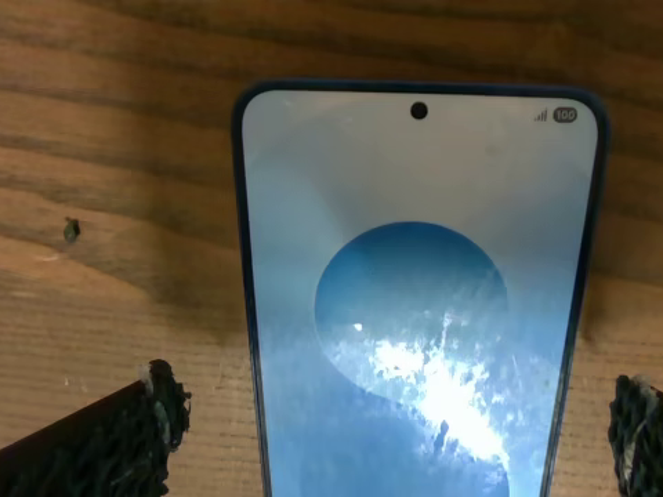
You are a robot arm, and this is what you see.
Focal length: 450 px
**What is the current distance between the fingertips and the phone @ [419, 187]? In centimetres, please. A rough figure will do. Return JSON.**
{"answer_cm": 5}

